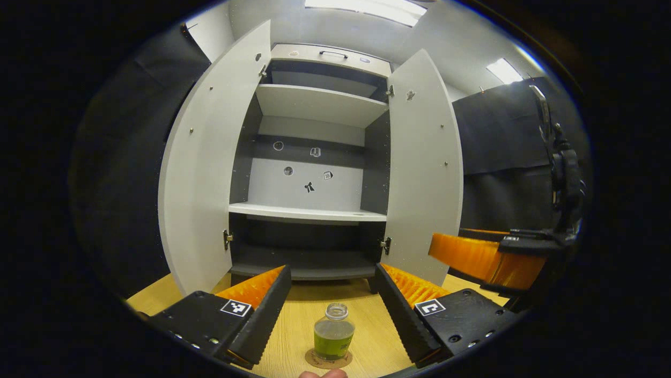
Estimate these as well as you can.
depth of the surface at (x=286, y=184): 67.7 centimetres
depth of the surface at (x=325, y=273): 44.1 centimetres
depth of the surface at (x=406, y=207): 41.1 centimetres
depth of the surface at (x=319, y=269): 46.8 centimetres
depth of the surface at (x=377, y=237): 52.9 centimetres
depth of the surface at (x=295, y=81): 59.4 centimetres
